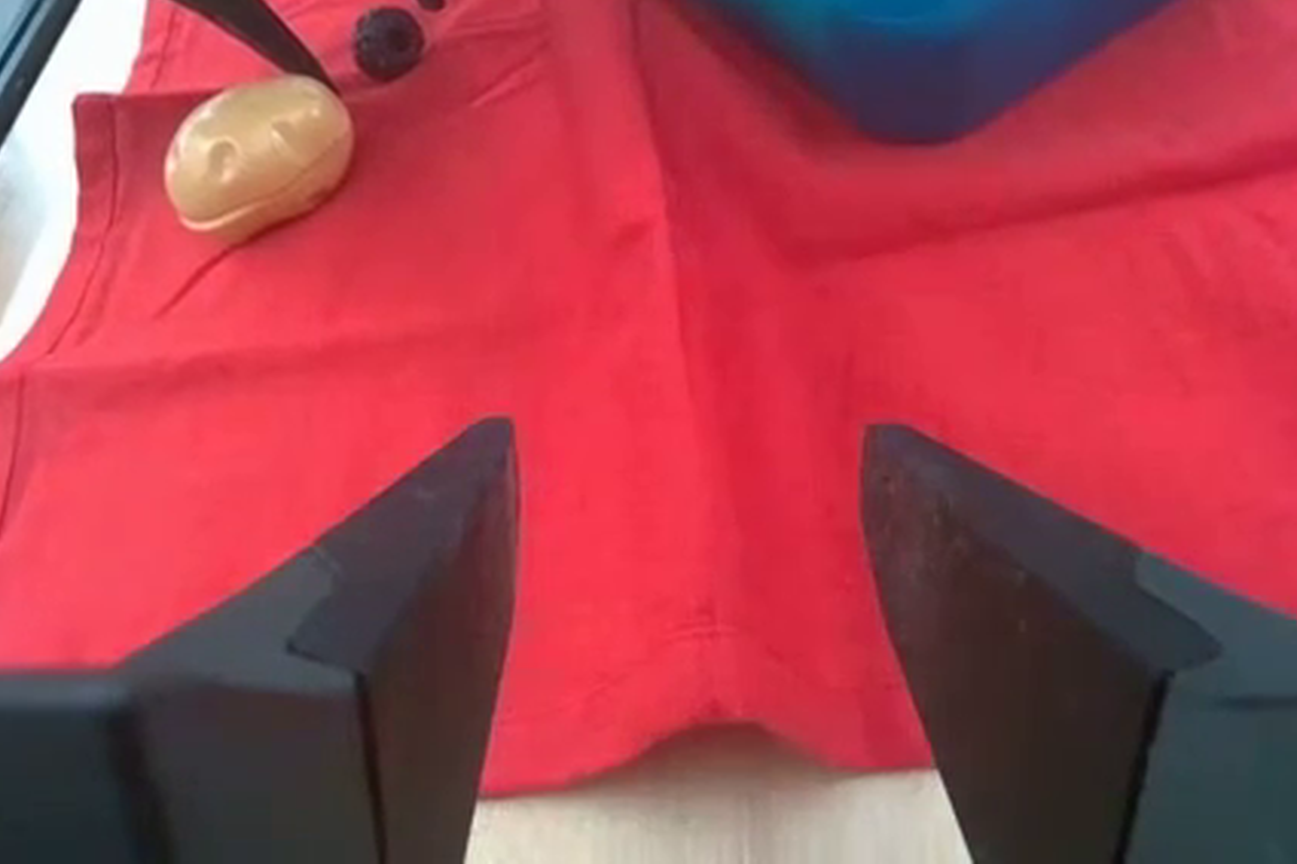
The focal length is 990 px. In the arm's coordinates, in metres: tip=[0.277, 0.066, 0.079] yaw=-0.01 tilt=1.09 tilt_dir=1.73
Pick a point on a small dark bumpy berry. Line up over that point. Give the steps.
Small dark bumpy berry: pixel (386, 29)
Spot straight below the gripper: (817, 718)
Gap right in the image ≈ -0.109 m
Gap up in the image ≈ 0.224 m
Image right, in the arm's axes = (cos(yaw), sin(yaw)) = (cos(-0.01), sin(-0.01)) = (1.000, -0.010)
Image up, in the arm's axes = (-sin(yaw), cos(yaw)) = (0.010, 1.000)
Move = gap right × image right + gap up × image up = -0.109 × (1.000, -0.010) + 0.224 × (0.010, 1.000) = (-0.107, 0.225) m
New position = tip + move = (0.277, 0.066) + (-0.107, 0.225) = (0.170, 0.291) m
Distance to move = √((-0.107)² + 0.225²) = 0.249 m
Lined up before moving (within 0.02 m)? 0.249 ≥ 0.02, so no
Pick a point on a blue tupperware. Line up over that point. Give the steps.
Blue tupperware: pixel (929, 22)
Spot straight below the gripper: (817, 718)
Gap right in the image ≈ 0.047 m
Gap up in the image ≈ 0.124 m
Image right, in the arm's axes = (cos(yaw), sin(yaw)) = (cos(-0.01), sin(-0.01)) = (1.000, -0.010)
Image up, in the arm's axes = (-sin(yaw), cos(yaw)) = (0.010, 1.000)
Move = gap right × image right + gap up × image up = 0.047 × (1.000, -0.010) + 0.124 × (0.010, 1.000) = (0.048, 0.124) m
New position = tip + move = (0.277, 0.066) + (0.048, 0.124) = (0.325, 0.190) m
Distance to move = √(0.048² + 0.124²) = 0.133 m
Lined up before moving (within 0.02 m)? 0.133 ≥ 0.02, so no
